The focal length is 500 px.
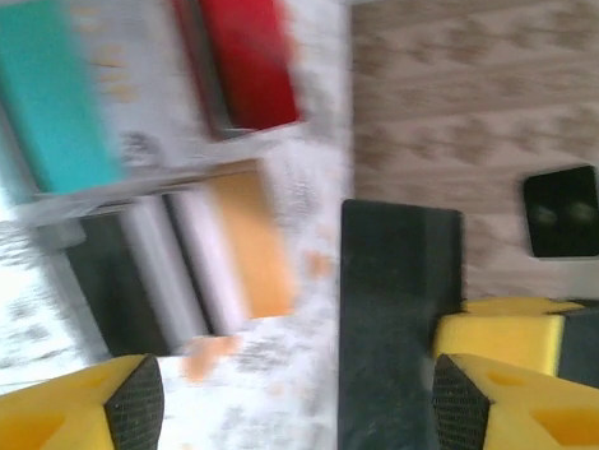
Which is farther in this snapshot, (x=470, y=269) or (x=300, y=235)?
(x=470, y=269)

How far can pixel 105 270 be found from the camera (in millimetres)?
243

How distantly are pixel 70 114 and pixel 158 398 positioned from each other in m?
0.167

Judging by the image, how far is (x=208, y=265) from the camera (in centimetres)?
25.3

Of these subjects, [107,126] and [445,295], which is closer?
[445,295]

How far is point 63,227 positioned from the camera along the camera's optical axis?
0.233 m

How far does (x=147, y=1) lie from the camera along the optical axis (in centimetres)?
21.2

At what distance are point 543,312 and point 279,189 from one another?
349mm

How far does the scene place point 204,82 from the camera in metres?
0.248

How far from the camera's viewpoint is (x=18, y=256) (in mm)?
236

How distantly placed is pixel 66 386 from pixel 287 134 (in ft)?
1.483

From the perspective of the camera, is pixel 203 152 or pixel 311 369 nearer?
pixel 203 152

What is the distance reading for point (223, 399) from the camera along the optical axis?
1.324 feet

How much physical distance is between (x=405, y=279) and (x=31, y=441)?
0.115 meters

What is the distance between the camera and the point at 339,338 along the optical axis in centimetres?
14.9

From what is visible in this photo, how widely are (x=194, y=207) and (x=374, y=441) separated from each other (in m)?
0.136

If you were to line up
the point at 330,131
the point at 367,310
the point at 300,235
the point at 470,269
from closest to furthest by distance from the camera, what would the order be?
1. the point at 367,310
2. the point at 300,235
3. the point at 330,131
4. the point at 470,269

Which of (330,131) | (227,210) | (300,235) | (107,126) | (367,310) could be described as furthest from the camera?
(330,131)

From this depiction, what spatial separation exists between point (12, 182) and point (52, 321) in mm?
75

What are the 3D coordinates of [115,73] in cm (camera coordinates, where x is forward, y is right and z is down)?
(22.1, -8.5, -7.0)

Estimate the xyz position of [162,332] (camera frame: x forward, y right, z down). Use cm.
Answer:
(25.7, -7.1, 5.5)

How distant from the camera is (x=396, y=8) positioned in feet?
2.407

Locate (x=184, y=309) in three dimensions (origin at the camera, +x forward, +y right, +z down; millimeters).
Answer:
(258, -60, 43)
